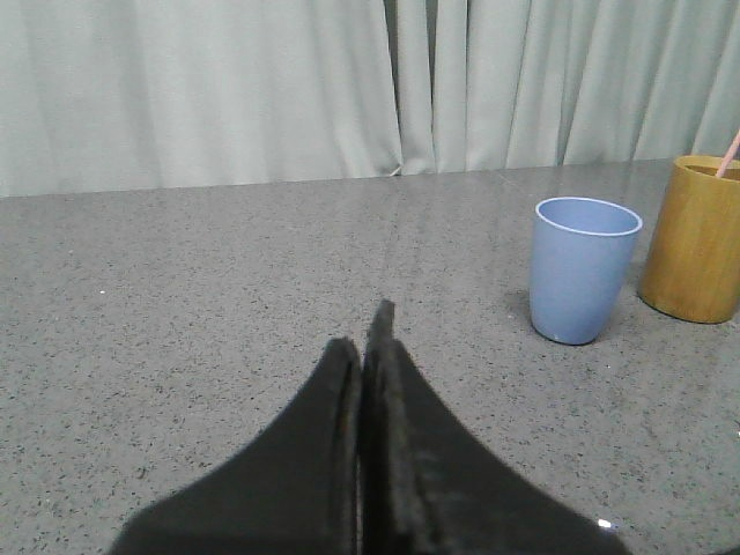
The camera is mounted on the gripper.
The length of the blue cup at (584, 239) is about 12 centimeters.
